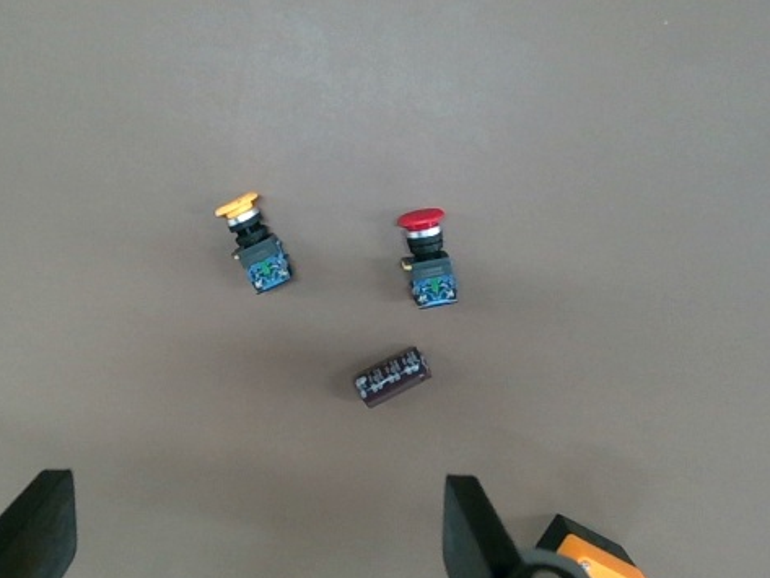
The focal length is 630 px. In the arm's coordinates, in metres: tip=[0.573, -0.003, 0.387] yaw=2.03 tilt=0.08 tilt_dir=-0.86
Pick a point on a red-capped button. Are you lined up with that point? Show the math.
Red-capped button: at (424, 218)
Where the gripper would land: (325, 268)
Gap right in the picture ≈ 0.083 m
Gap up in the picture ≈ 0.045 m
Picture right, in the arm's axes = (cos(yaw), sin(yaw)) = (cos(2.03), sin(2.03)) = (-0.443, 0.896)
Picture up, in the arm's axes = (-sin(yaw), cos(yaw)) = (-0.896, -0.443)
Move = gap right × picture right + gap up × picture up = 0.083 × (-0.443, 0.896) + 0.045 × (-0.896, -0.443) = (-0.077, 0.054) m
Goal = tip + move = (0.573, -0.003) + (-0.077, 0.054) = (0.496, 0.051) m
Length of the move = √((-0.077)² + 0.054²) = 0.094 m
Lined up (within 0.02 m)? 0.094 ≥ 0.02, so no
